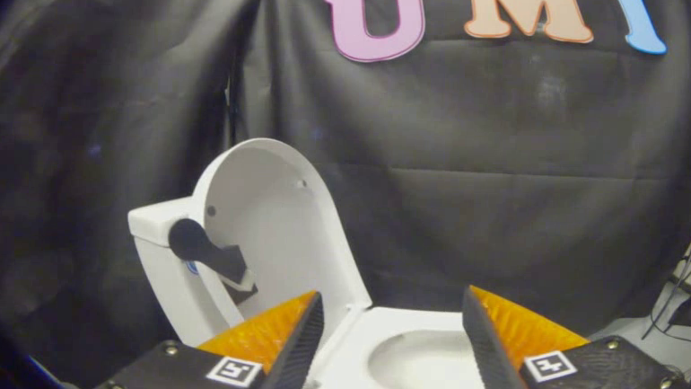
- Give the depth of the spot at pixel (515, 154) relative to the camera. A rough figure will do.
- 24 inches
- Tell me the distance from the viewpoint to the spot at pixel (470, 251). A rough figure will do.
- 28 inches
- I need to know which of the spot at pixel (312, 95) and the spot at pixel (577, 154) is farther from the camera.
- The spot at pixel (312, 95)
- depth from camera for the spot at pixel (628, 268)
A rough figure will do.
- 20 inches
